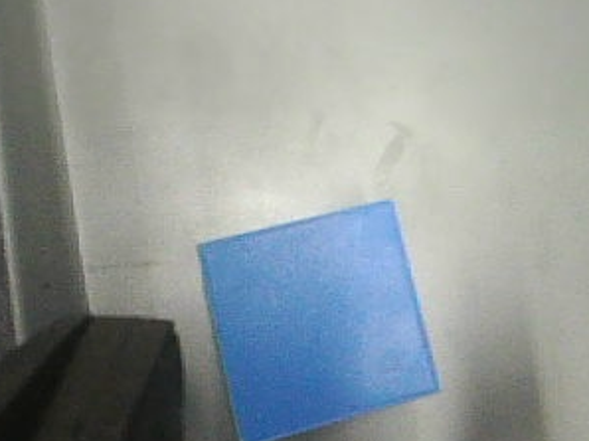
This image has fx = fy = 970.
**Question:** Distance of the blue block at 315,319 from camera < 40 cm? (Y/N)
**Answer:** Y

**Question:** Report the point-to-point distance between the blue block at 315,319 and pixel 117,66. (Unit: centimetres) Round it.
**Answer:** About 8 cm, straight-line.

**Question:** Is pixel 240,6 less than 9 cm away from where the picture was taken? (Y/N)
**Answer:** N

